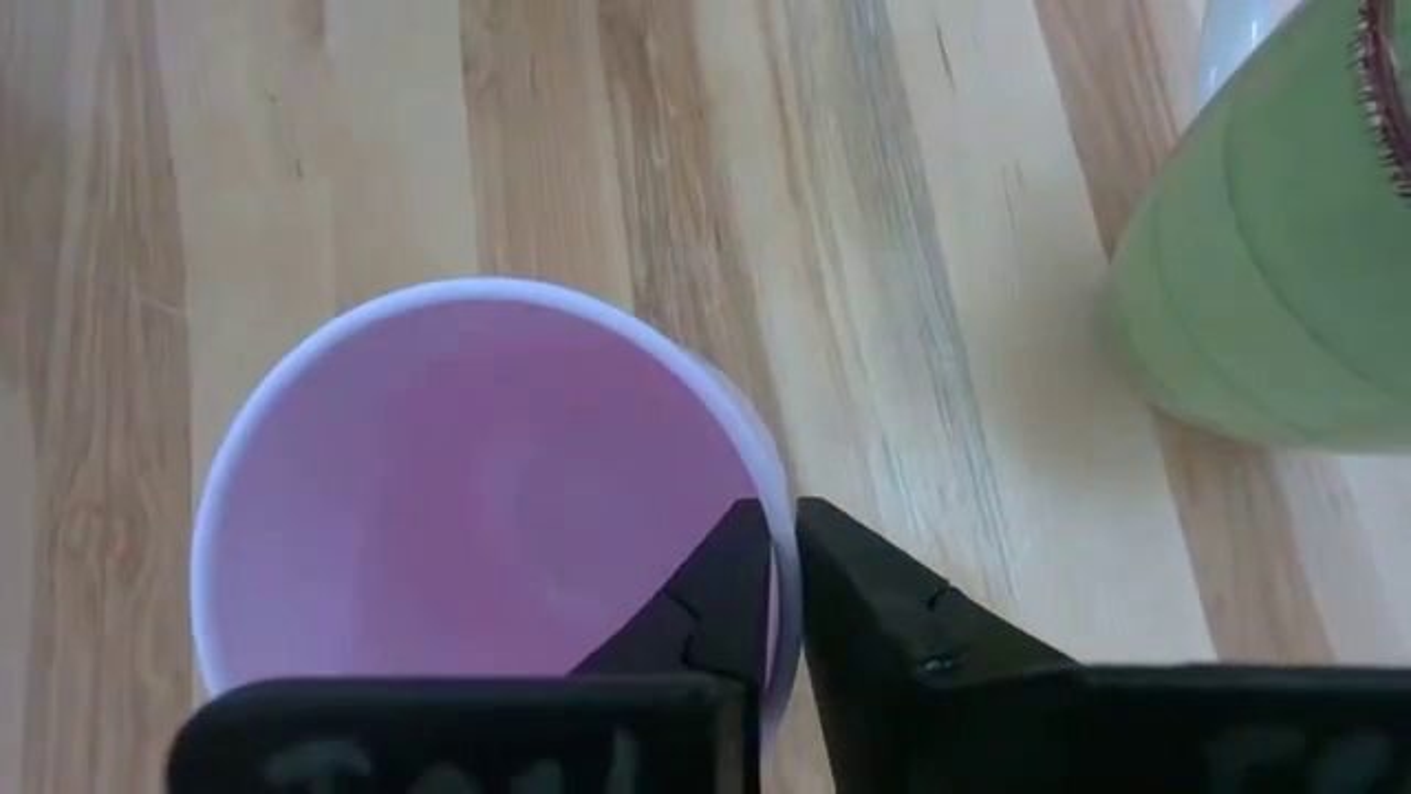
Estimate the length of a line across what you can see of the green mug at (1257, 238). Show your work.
Physical size ≈ 7.8 cm
Edges: (1257, 49), (1257, 440)
Size in pixels = 440 − 49 = 391 px
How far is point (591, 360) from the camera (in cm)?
12.2
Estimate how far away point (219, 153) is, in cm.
22.1
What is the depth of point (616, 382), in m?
0.128
